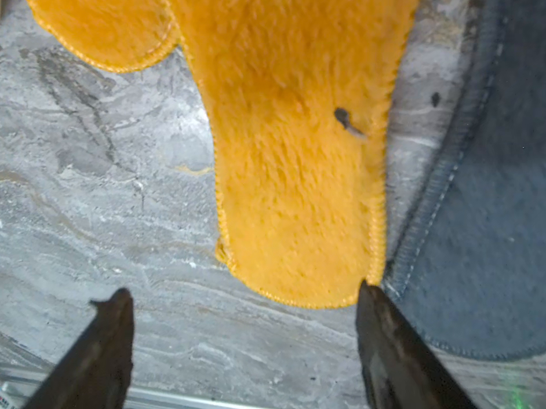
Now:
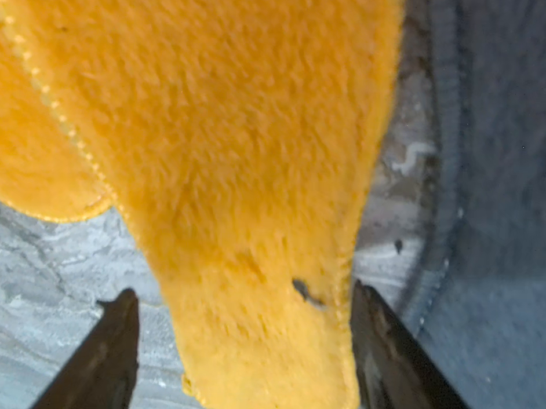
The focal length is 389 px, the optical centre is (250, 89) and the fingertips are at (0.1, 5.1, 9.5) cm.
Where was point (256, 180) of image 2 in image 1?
[311, 2]
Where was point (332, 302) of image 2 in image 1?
[371, 132]
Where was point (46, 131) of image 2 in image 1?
out of view
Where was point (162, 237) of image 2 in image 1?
[220, 58]
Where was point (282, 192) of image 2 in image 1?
[334, 12]
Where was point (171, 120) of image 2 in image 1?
out of view
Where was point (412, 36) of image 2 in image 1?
out of view
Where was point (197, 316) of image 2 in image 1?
[243, 148]
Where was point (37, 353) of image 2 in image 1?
[80, 230]
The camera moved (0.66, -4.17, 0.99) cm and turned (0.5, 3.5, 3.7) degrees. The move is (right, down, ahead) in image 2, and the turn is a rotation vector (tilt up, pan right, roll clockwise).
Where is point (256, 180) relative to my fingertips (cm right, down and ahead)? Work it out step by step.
Match in image 1: (311, 2)
Lens distortion: small
Corrected for the turn = (311, 2) rotated by (-0.5, -3.5, -3.7) degrees = (281, 3)
Disparity in y = 3 - 180 = -177 px
Pixels from centre = 3 - 89 = -86 px
Depth = (focal length * move down - pixels from centre * move ahead) / disparity = (389 * (-4.17) - (-86) * 0.99) / (-177) = (-1622.13 - (-85.14)) / (-177) = -1536.99 / (-177) = 8.7 cm
Right of the camera = (x - centre x) * depth / focal length = (256 - 250) * 8.7 / 389 = 0.1 cm
Down from the camera = (y - centre y) * depth / focal length = (180 - 89) * 8.7 / 389 = 2.0 cm
Offset = (right, down, depth) - fingertips = (0.1, 2.0, 8.7) - (0.1, 5.1, 9.5) = (0.0, -3.1, -0.8) cm
If I closed now, would that point be between the fingertips? no
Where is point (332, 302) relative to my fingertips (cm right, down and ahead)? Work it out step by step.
Match in image 1: (371, 132)
Lens distortion: small
Corrected for the turn = (371, 132) rotated by (-0.5, -3.5, -3.7) degrees = (348, 128)
Disparity in y = 128 - 302 = -174 px
Pixels from centre = 128 - 89 = 39 px
Depth = (focal length * move down - pixels from centre * move ahead) / disparity = (389 * (-4.17) - 39 * 0.99) / (-174) = (-1622.13 - 38.61) / (-174) = -1660.74 / (-174) = 9.5 cm
Right of the camera ≈ 2.0 cm
Down from the camera ≈ 4.9 cm
Offset = (right, down, depth) - fingertips = (2.0, 4.9, 9.5) - (0.1, 5.1, 9.5) = (1.9, -0.2, 0.0) cm
If I closed now, would that point be between the fingertips? yes
